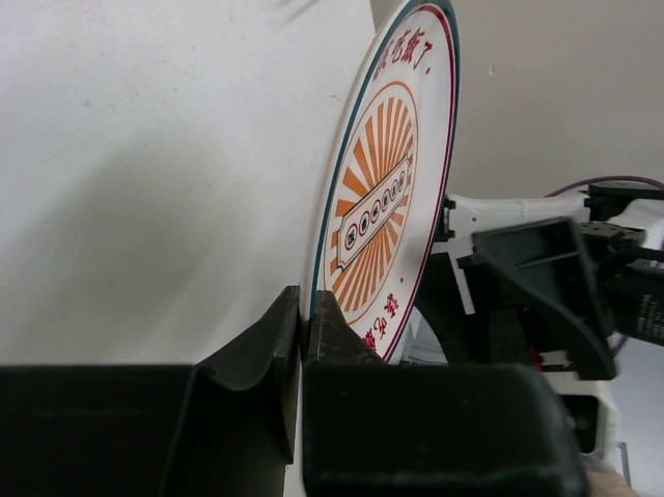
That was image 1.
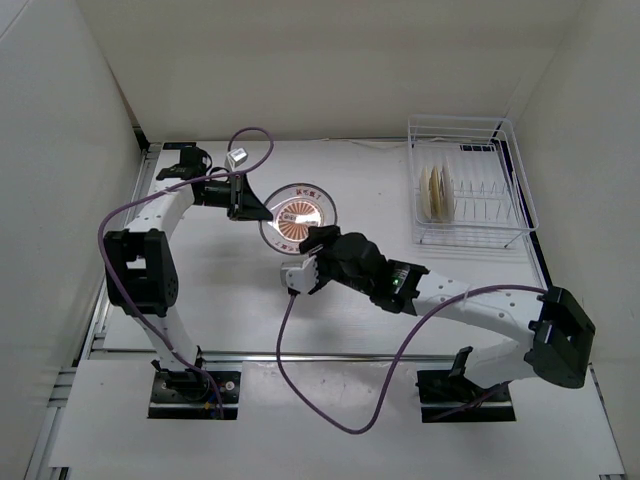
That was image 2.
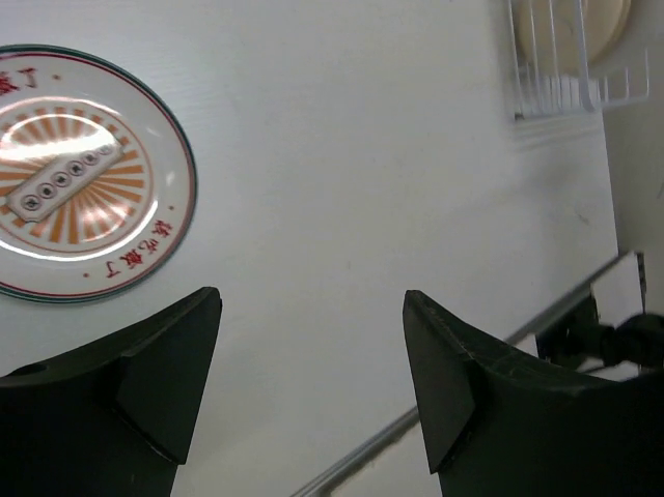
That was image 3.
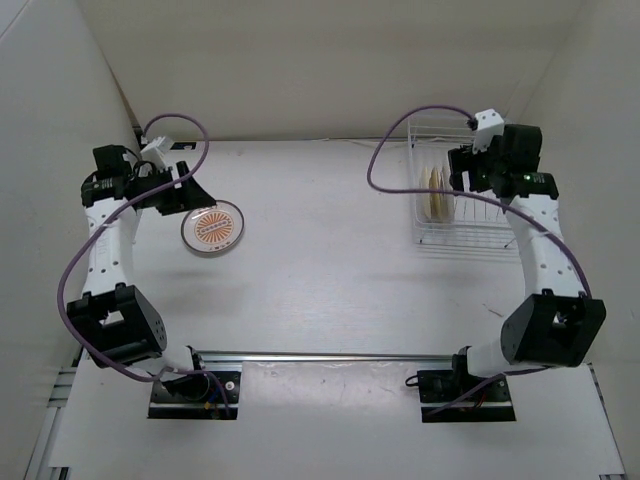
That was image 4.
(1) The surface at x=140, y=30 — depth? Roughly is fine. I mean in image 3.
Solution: approximately 0.32 meters
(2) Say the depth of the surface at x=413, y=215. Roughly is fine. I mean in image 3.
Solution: approximately 0.49 meters
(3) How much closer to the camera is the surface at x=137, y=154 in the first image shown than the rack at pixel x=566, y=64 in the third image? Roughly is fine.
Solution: 0.24 meters
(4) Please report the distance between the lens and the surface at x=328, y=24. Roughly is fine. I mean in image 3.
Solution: approximately 0.42 meters
